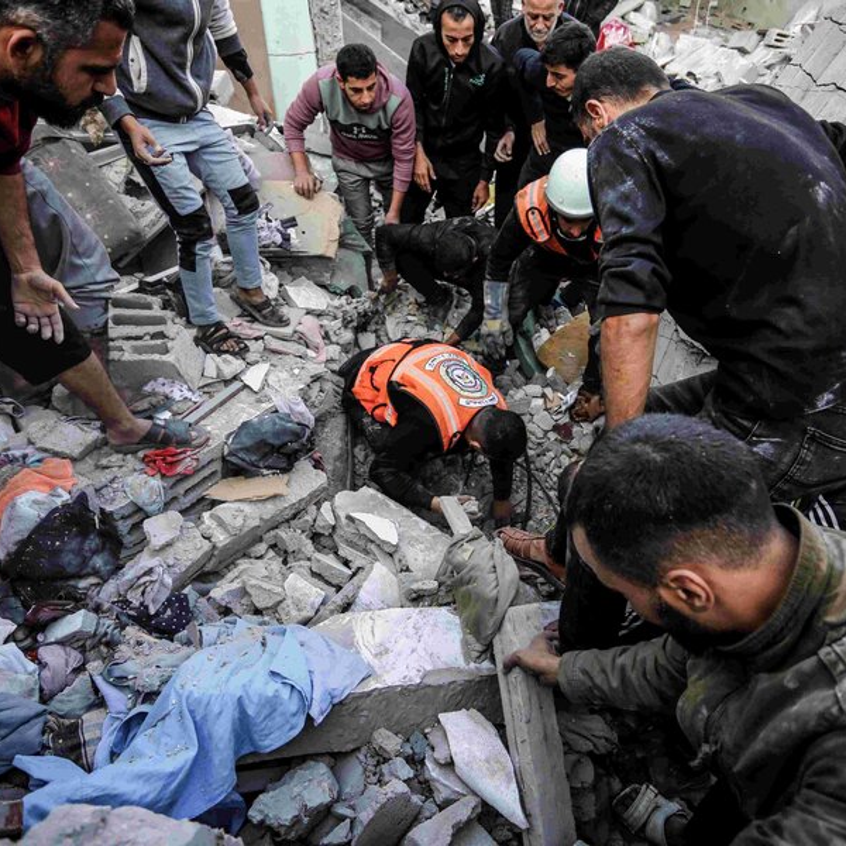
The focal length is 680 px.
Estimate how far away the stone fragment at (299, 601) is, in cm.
297.1
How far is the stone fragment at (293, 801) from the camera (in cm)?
217.4
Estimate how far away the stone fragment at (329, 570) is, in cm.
320.9
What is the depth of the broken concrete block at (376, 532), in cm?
338.9
